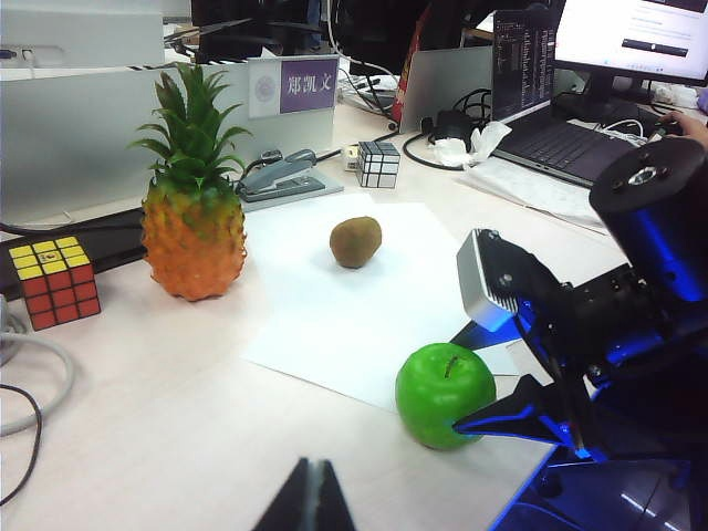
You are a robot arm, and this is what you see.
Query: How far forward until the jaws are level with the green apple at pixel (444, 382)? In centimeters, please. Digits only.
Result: 23
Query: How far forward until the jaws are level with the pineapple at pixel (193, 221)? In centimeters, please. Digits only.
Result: 36
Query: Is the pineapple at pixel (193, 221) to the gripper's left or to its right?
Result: left
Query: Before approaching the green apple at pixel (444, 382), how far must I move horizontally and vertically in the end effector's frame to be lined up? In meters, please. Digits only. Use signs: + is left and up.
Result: -0.07, -0.18
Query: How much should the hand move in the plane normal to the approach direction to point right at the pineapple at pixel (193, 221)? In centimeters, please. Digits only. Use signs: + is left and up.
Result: 15, -11
